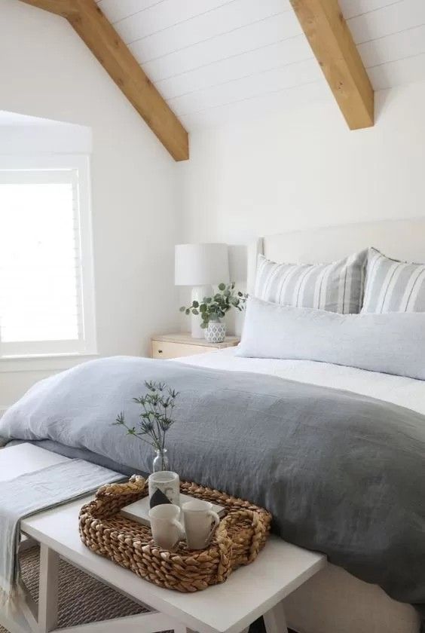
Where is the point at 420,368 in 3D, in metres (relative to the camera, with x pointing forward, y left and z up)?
(2.21, -0.79, -0.20)

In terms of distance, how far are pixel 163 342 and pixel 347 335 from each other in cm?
186

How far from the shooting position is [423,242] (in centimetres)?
287

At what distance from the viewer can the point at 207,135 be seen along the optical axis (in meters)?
4.09

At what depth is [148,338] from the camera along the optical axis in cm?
429

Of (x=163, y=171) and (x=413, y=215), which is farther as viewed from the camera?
(x=163, y=171)

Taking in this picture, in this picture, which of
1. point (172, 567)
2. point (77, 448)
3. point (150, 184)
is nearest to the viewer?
point (172, 567)

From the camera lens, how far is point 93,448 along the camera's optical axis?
183cm

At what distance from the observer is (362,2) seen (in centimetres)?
279

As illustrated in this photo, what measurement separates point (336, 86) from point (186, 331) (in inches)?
81.6

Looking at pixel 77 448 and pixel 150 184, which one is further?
pixel 150 184

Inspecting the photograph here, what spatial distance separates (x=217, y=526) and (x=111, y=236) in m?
3.03

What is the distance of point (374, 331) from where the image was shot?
2.37 m

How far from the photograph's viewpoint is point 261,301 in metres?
2.94

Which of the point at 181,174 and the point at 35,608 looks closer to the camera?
the point at 35,608

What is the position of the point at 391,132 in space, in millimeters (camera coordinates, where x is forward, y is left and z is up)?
(3123, -964, 992)

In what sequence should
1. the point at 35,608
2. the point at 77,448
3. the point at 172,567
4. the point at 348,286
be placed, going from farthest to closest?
1. the point at 348,286
2. the point at 77,448
3. the point at 35,608
4. the point at 172,567

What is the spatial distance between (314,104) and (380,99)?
1.38ft

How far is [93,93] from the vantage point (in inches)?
152

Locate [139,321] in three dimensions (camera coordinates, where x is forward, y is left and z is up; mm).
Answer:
(4219, 535, -36)

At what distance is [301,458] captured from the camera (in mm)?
1375

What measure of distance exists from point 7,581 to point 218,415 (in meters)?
0.71

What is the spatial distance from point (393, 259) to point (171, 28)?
75.7 inches
